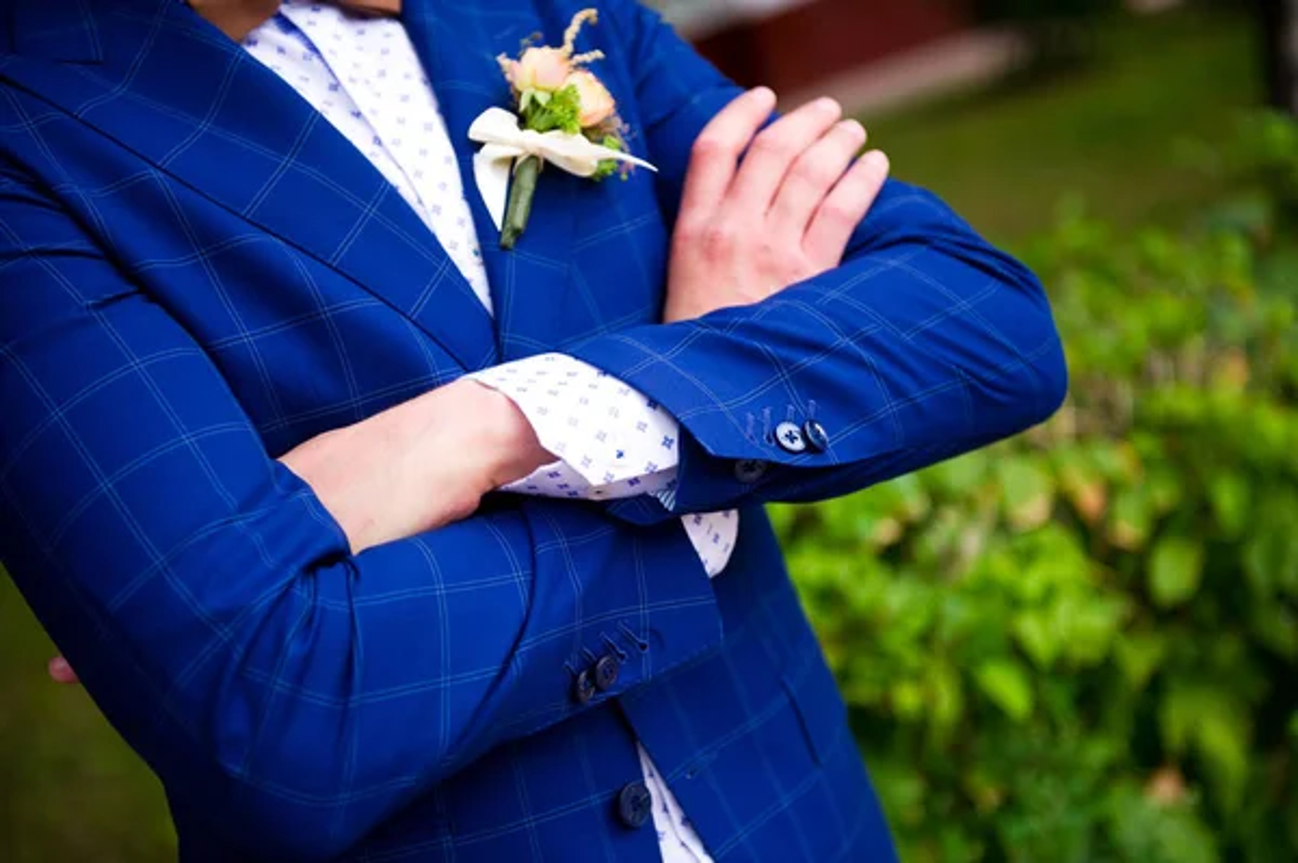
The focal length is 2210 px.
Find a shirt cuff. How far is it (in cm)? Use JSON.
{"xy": [589, 429], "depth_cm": 115.4}
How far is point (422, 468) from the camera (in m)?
1.161
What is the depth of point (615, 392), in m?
1.169
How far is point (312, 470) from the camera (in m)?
1.163
